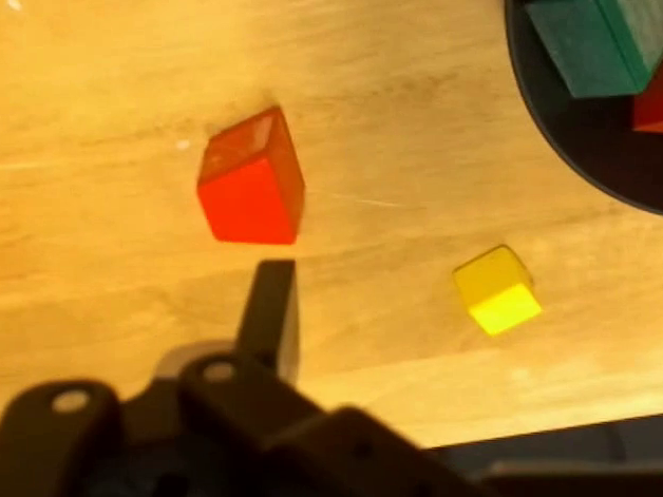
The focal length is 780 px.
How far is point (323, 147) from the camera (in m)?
0.302
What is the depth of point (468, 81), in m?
0.287
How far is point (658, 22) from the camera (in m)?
0.249
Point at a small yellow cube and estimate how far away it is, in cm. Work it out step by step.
Position in the image: (497, 290)
Opposite edges: (477, 255), (517, 326)
Size in pixels = √((517 − 477)² + (326 − 255)²) = 81 px
Real size ≈ 3.6 cm
Distance from the camera = focal length × real size / size in pixels = 780 × 3.6 / 81 = 34.7 cm
